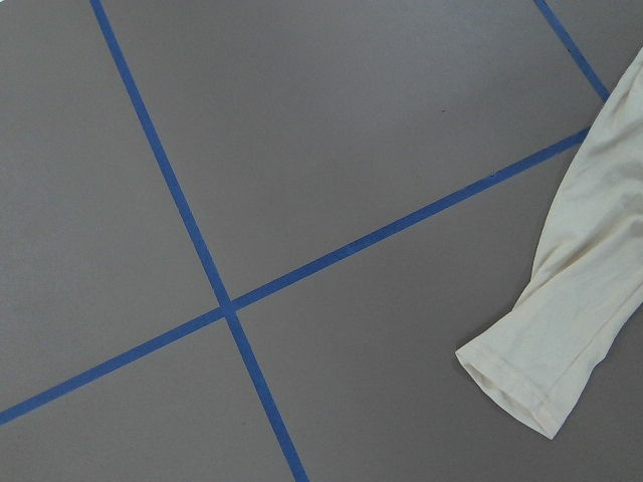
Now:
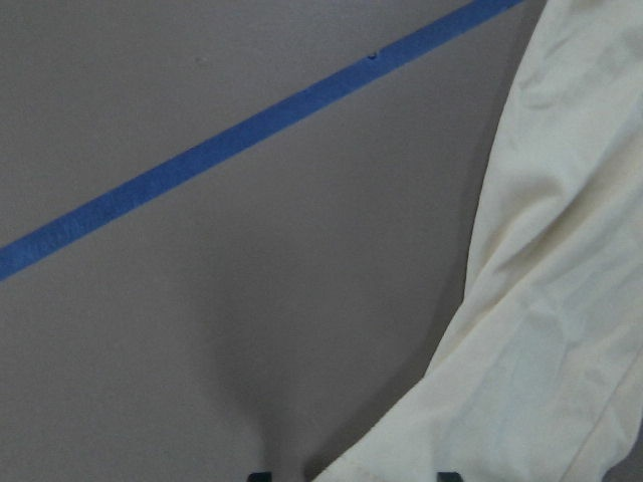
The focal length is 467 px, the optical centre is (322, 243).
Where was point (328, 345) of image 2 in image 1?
[466, 296]
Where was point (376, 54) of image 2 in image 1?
[494, 174]
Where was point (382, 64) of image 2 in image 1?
[496, 177]
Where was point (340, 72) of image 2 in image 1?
[477, 180]
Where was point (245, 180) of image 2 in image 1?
[434, 224]
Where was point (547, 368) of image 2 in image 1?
[566, 315]
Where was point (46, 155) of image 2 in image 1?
[356, 210]
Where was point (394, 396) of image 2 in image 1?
[495, 320]
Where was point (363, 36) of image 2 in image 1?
[488, 164]
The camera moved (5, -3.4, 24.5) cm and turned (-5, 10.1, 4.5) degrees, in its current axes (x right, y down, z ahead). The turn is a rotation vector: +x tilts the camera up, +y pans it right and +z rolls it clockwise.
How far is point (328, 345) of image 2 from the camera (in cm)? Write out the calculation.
Match in image 1: (466, 296)
Lens distortion: small
Corrected for the turn = (466, 296) rotated by (5, -10.1, -4.5) degrees = (381, 246)
Disparity in y = 246 - 345 = -99 px
Pixels from centre = 246 - 243 = 3 px
Depth = (focal length * move down - pixels from centre * move ahead) / disparity = (467 * (-3.4) - 3 * 24.5) / (-99) = (-1587.8 - 73.5) / (-99) = -1661.3 / (-99) = 16.8 cm
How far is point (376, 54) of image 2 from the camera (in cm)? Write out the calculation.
Match in image 1: (494, 174)
Lens distortion: small
Corrected for the turn = (494, 174) rotated by (5, -10.1, -4.5) degrees = (400, 126)
Disparity in y = 126 - 54 = 72 px
Pixels from centre = 126 - 243 = -117 px
Depth = (focal length * move down - pixels from centre * move ahead) / disparity = (467 * (-3.4) - (-117) * 24.5) / 72 = (-1587.8 - (-2866.5)) / 72 = 1278.7 / 72 = 17.8 cm
